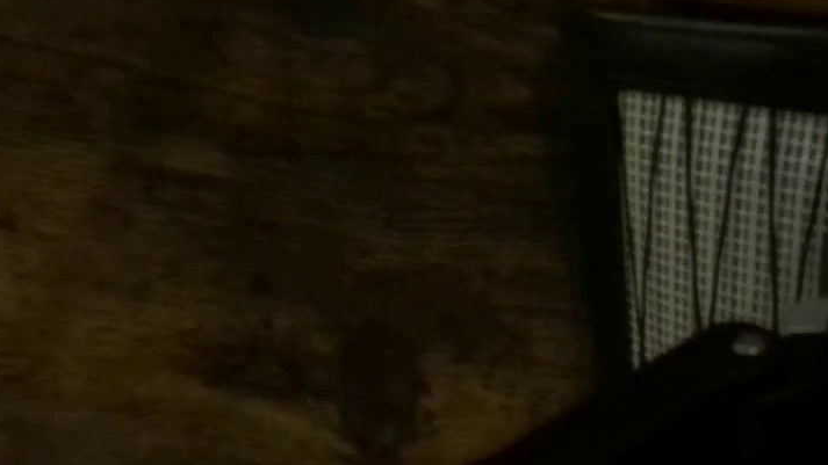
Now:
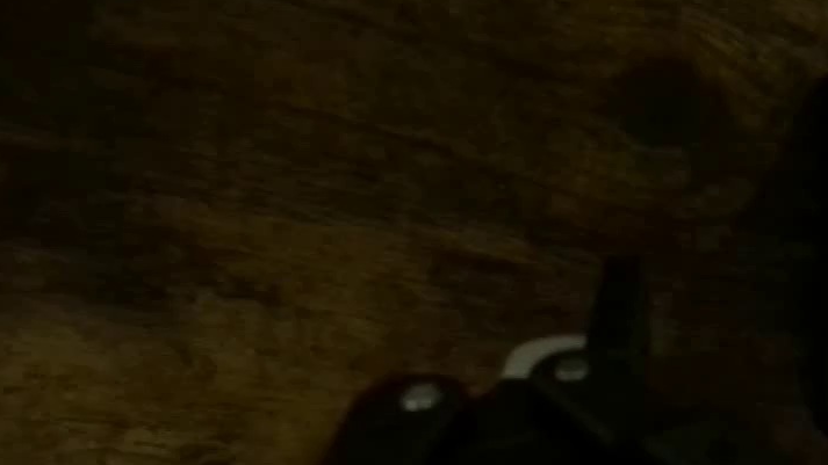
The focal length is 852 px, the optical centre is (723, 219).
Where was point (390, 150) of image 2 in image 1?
[70, 68]
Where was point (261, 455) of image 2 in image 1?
[47, 370]
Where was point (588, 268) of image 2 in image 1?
[292, 178]
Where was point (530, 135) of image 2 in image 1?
[197, 39]
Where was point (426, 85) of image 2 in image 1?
out of view
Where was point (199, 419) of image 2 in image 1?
out of view
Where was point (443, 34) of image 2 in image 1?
out of view
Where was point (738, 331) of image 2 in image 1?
[465, 238]
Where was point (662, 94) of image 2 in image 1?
out of view
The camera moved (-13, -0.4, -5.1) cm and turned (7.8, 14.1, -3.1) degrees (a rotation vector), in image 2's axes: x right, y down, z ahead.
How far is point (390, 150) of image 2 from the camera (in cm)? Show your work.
Same point in image 1: (70, 68)
Lens distortion: small
With the camera's turn undone = (70, 68) rotated by (-7.8, -14.1, 3.1) degrees = (-320, 111)
Disparity in x = -320 - 390 = -710 px
Pixels from centre = -320 - 723 = -1043 px
Depth = (focal length * move right - pixels from centre * move ahead) / disparity = (852 * (-13) - (-1043) * (-5.1)) / (-710) = (-11076 - 5319.3) / (-710) = -16395.3 / (-710) = 23.1 cm
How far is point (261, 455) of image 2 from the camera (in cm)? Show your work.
Same point in image 1: (47, 370)
Lens distortion: small
With the camera's turn undone = (47, 370) rotated by (-7.8, -14.1, 3.1) degrees = (-443, 502)
Disparity in x = -443 - 261 = -704 px
Pixels from centre = -443 - 723 = -1166 px
Depth = (focal length * move right - pixels from centre * move ahead) / disparity = (852 * (-13) - (-1166) * (-5.1)) / (-704) = (-11076 - 5946.6) / (-704) = -17022.6 / (-704) = 24.2 cm
